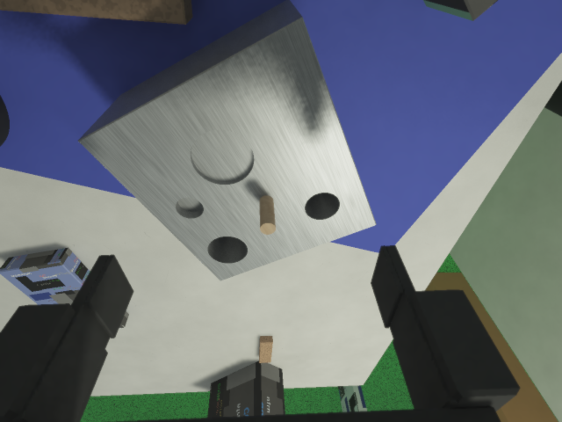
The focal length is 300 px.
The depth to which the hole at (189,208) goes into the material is 6 mm.
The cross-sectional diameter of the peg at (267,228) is 8 mm.
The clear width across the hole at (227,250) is 24 mm.
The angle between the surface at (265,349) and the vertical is 90°.
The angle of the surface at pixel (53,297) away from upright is 90°.
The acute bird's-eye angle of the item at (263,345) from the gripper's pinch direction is 85°.
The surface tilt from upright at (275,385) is 0°.
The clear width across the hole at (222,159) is 30 mm.
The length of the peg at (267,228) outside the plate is 22 mm.
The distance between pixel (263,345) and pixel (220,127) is 310 mm.
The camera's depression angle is 50°.
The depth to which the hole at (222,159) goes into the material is 3 mm.
